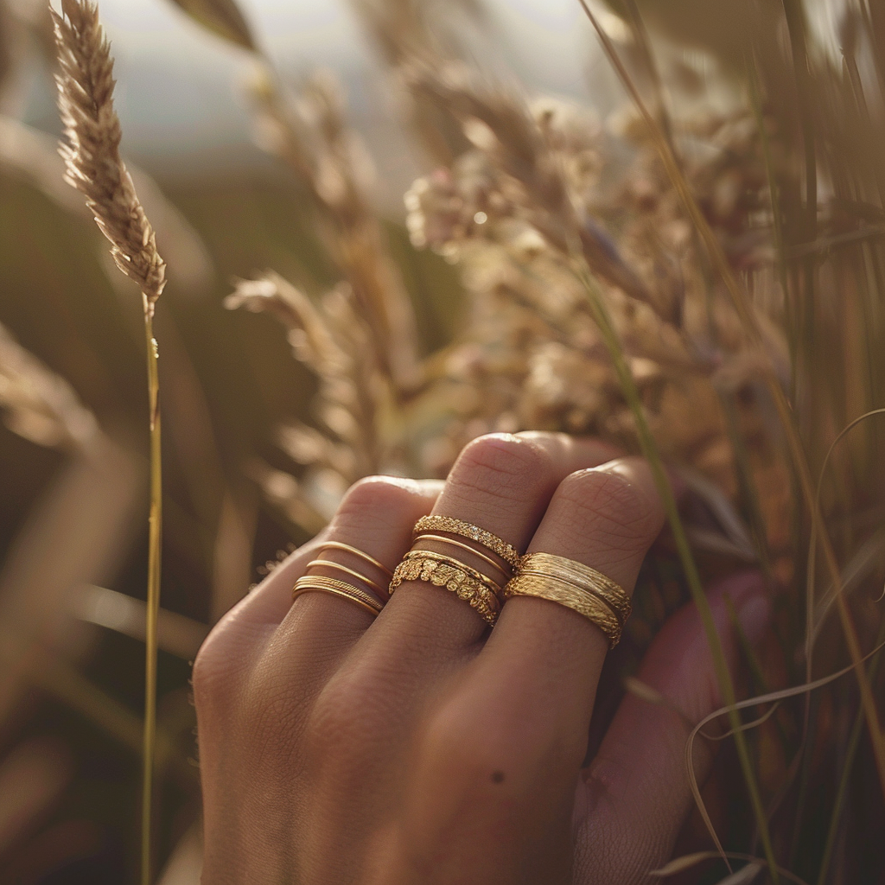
Q: Camera-to-spot at (606, 560) range? Use cm.
A: 13.6
Q: Depth of the spot at (538, 755) from the viewer? Use cm.
A: 11.9
Q: Out of the spot at (563, 374) and the gold ring at (579, 580), which is closer in?
A: gold ring at (579, 580)
